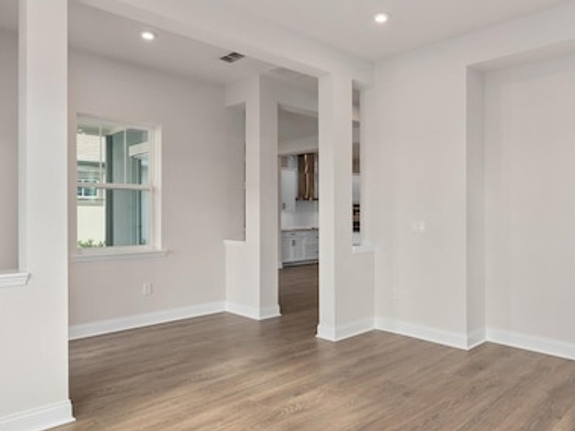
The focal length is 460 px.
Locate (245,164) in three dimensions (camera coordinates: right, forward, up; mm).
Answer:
(-537, 6262, 684)

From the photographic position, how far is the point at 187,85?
587 centimetres

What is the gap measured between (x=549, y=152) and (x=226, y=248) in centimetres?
402

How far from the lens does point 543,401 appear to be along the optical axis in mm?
2999

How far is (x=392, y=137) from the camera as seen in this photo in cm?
495

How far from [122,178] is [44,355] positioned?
9.71 feet

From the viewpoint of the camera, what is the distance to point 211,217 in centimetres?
608

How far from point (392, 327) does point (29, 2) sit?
417 cm

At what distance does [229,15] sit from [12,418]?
3.13m

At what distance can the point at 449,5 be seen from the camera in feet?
11.9

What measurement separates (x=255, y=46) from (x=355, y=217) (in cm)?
901

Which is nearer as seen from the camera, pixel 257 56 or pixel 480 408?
pixel 480 408

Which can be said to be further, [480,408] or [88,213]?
[88,213]

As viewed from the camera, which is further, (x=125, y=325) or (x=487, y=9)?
(x=125, y=325)

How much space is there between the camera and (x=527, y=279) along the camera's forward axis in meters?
4.16

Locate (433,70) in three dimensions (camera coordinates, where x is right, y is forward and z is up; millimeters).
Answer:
(1494, 4502, 1476)

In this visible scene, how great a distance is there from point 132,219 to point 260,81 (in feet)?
7.37

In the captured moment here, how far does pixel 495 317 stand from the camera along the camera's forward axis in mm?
4411

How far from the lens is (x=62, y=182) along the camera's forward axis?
2986 millimetres

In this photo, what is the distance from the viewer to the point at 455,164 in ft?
14.2

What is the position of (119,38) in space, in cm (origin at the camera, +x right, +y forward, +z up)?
(-159, 462, 170)

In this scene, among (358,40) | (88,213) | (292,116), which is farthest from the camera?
(292,116)

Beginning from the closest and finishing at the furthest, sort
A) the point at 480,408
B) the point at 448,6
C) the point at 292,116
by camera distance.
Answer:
1. the point at 480,408
2. the point at 448,6
3. the point at 292,116
